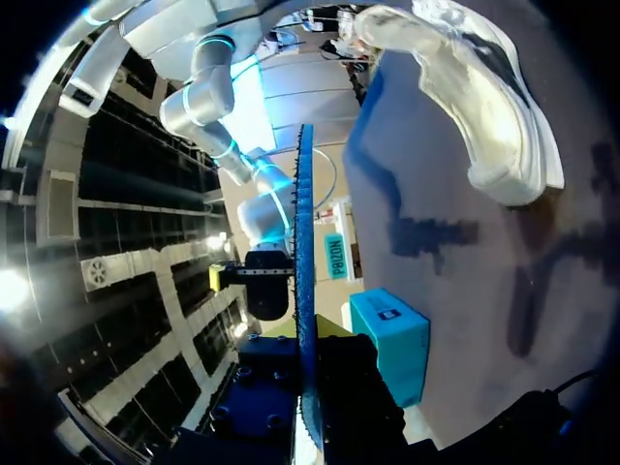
The estimated depth of the insole seen at column 304, row 251 from the camera is 0.09 m.
Comparing how far the spot at pixel column 449, row 316 and the spot at pixel column 290, row 86 are from the camera, the farther is the spot at pixel column 290, row 86.
The distance from the camera to the spot at pixel column 285, row 121 is 2.13 m.
